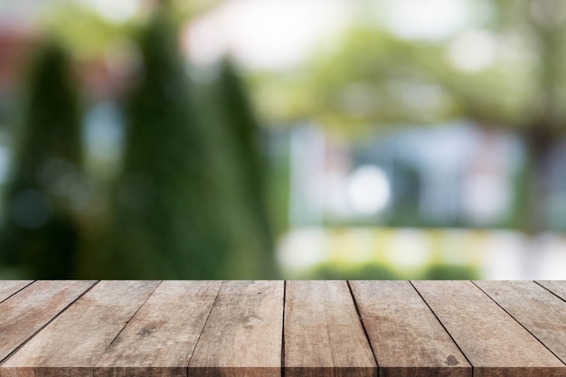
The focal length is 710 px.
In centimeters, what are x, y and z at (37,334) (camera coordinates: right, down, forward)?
(-40, 24, 114)

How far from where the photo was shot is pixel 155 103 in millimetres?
4227

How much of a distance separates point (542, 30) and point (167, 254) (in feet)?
14.2

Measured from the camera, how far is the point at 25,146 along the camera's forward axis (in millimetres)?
5199

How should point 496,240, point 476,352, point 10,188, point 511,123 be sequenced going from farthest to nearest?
point 496,240, point 511,123, point 10,188, point 476,352

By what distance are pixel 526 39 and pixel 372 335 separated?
6.23 meters

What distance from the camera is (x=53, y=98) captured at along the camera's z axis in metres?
5.28

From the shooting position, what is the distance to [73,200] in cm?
508

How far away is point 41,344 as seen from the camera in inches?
42.7

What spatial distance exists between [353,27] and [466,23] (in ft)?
3.75

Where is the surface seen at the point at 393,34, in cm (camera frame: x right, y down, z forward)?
(110, -152, 699)

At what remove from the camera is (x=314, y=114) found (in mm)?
7871

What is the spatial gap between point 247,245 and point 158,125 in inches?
37.3

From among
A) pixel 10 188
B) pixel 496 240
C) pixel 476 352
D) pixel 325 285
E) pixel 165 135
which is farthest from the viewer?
pixel 496 240

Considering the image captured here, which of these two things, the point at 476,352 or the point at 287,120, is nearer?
the point at 476,352

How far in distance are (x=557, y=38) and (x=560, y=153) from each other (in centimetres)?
109

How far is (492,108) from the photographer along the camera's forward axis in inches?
271

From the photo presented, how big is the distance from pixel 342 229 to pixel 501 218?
6.38 feet

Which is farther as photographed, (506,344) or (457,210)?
(457,210)

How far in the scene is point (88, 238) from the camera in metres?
4.57

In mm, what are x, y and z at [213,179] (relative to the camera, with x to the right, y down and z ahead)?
(-423, -55, 4320)

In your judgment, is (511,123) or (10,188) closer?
(10,188)

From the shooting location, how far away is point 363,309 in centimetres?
129
